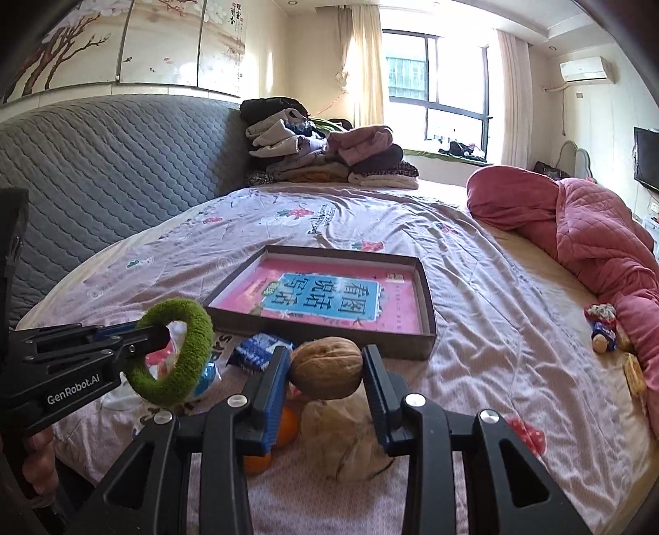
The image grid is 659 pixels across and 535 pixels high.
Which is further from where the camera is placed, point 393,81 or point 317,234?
point 393,81

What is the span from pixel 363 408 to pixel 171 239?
65.4cm

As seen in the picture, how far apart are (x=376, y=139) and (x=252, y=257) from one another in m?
1.093

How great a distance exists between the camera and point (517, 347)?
0.271 metres

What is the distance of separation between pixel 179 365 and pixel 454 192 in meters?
1.516

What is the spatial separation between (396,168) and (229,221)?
988mm

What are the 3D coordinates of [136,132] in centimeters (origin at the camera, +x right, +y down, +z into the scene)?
(-71.3, -58.4, 60.6)

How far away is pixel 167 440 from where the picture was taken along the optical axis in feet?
0.167

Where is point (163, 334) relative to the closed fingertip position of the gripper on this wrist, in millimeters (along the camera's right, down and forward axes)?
(-120, -3, 25)

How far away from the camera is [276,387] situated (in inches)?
3.30

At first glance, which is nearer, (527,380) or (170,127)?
(527,380)

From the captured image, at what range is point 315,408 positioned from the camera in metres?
0.183

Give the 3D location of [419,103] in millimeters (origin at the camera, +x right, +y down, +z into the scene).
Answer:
(1275, -2542, 2619)

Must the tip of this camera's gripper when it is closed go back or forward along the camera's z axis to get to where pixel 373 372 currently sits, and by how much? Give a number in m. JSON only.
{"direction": "back", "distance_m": 0.038}

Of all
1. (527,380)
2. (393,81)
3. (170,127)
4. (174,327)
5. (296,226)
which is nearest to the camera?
(527,380)

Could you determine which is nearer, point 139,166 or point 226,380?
point 226,380

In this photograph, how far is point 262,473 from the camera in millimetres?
161

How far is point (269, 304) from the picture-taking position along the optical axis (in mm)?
370

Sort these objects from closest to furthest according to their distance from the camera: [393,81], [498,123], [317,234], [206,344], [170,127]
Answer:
[206,344] < [317,234] < [170,127] < [498,123] < [393,81]

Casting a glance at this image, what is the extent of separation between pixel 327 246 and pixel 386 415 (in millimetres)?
514

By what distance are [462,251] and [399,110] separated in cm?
328.5

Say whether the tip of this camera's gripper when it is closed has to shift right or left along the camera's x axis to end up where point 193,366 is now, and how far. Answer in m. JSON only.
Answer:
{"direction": "left", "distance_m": 0.078}

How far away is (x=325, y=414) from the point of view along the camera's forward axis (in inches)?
6.99

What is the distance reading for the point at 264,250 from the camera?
498 mm

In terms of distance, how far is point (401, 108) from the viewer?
8.919 ft

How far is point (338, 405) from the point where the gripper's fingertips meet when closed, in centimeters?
7.5

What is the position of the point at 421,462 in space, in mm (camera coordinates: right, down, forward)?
(23, 42, 47)
